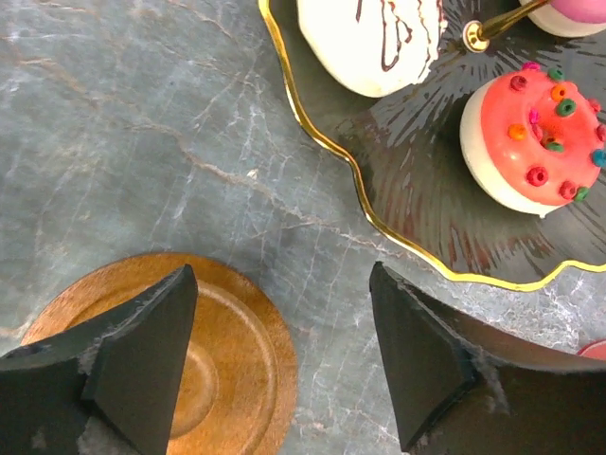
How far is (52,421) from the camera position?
59mm

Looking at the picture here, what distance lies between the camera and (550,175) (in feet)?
0.583

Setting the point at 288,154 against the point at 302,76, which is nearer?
the point at 302,76

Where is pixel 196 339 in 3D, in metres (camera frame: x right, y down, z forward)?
(-0.044, 0.046, 0.166)

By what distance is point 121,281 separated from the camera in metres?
0.157

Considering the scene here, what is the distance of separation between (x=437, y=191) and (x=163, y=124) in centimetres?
12.4

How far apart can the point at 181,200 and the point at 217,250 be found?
2.6 cm

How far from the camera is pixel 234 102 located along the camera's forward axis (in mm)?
177

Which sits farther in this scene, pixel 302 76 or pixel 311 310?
pixel 311 310

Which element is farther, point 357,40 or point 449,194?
point 449,194

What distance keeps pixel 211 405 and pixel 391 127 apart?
5.59 inches

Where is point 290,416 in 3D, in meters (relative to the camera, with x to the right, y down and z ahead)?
(-0.006, 0.083, 0.178)

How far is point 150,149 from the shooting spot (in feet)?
0.541

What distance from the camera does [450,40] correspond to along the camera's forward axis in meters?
0.206

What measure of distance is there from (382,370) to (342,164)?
10.1 cm

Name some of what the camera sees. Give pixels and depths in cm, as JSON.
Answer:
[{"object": "coaster", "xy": [239, 351], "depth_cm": 17.1}]

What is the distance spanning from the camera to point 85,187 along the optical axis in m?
0.157

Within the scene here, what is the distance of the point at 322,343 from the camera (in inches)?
7.48
